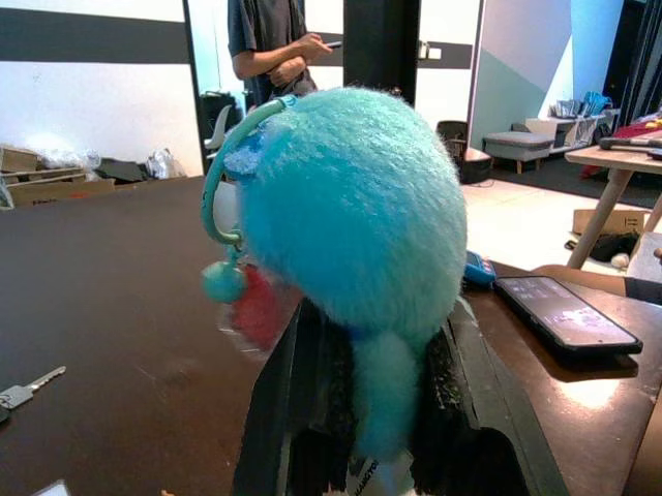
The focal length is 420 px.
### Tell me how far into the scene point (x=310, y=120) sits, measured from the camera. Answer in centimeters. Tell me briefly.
Around 7.9 cm.

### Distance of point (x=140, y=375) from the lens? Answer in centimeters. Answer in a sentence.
The camera is 36.2 cm from point (x=140, y=375).

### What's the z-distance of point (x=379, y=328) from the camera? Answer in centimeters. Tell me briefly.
7.0 cm, roughly.

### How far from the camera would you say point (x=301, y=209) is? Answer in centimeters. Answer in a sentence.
That's 7.1 cm.

